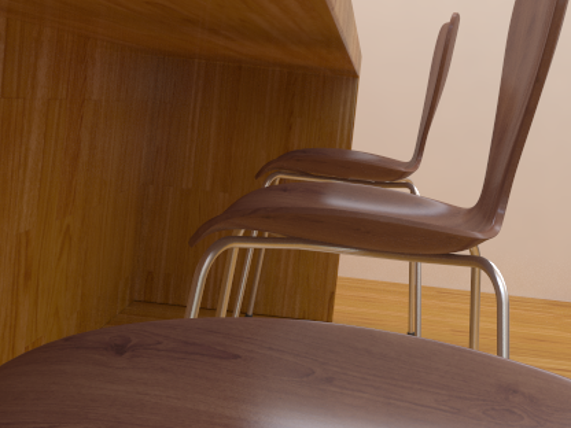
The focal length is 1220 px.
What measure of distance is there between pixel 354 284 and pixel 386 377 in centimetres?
287

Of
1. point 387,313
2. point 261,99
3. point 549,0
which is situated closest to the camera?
point 549,0

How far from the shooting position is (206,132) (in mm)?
2730

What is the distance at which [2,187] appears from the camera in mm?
1667

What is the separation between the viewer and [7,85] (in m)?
1.64

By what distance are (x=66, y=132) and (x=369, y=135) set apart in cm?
160

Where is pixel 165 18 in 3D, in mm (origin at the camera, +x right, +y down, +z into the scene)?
(-116, -190, 1183)

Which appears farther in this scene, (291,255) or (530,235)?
(530,235)

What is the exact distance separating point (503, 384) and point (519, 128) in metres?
0.70

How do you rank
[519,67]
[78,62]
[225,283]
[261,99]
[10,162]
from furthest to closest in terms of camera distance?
1. [261,99]
2. [78,62]
3. [10,162]
4. [225,283]
5. [519,67]

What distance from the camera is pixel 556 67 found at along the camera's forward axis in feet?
11.2

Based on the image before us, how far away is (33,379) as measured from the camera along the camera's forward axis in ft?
1.61

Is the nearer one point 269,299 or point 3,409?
point 3,409

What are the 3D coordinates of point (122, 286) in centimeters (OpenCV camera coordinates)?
(-35, 15, 262)

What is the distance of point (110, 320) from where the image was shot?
2527 millimetres

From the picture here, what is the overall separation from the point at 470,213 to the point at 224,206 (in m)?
1.39

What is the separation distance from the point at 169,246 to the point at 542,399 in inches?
90.1

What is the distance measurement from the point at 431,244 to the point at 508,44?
399mm

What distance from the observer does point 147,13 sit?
1124 millimetres

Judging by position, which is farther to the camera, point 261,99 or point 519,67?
point 261,99

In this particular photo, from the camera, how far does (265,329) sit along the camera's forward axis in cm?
53

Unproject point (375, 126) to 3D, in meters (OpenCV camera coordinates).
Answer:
(0.26, -0.25, 3.46)

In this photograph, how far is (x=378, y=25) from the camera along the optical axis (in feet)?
11.3
